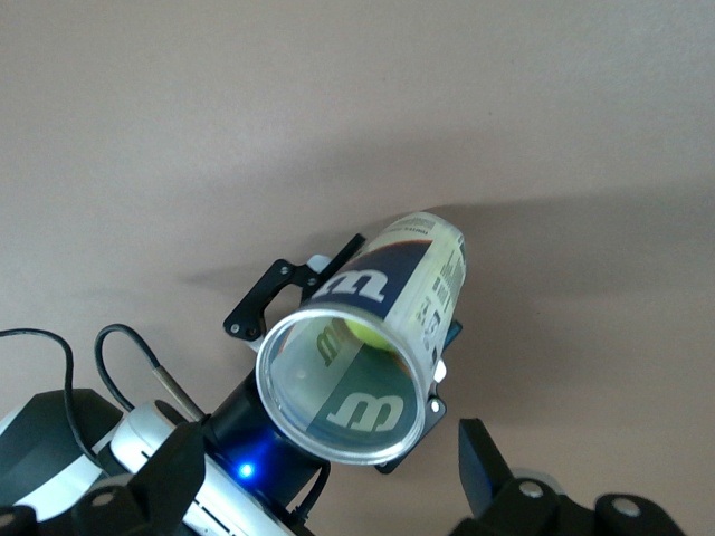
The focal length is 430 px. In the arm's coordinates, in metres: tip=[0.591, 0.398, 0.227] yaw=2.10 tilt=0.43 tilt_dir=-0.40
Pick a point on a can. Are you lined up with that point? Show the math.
Can: at (346, 367)
Going straight down, the gripper lands at: (437, 247)
Offset right in the image ≈ -0.018 m
Offset up in the image ≈ -0.017 m
Image right, in the arm's axes = (cos(yaw), sin(yaw)) = (cos(2.10), sin(2.10)) = (-0.505, 0.863)
Image up, in the arm's axes = (-sin(yaw), cos(yaw)) = (-0.863, -0.505)
Move = offset right × image right + offset up × image up = -0.018 × (-0.505, 0.863) + (-0.017) × (-0.863, -0.505) = (0.024, -0.007) m
Goal = tip + move = (0.591, 0.398) + (0.024, -0.007) = (0.615, 0.391) m
Distance to move = √(0.024² + (-0.007)²) = 0.025 m
Lined up (within 0.02 m)? 0.025 ≥ 0.02, so no
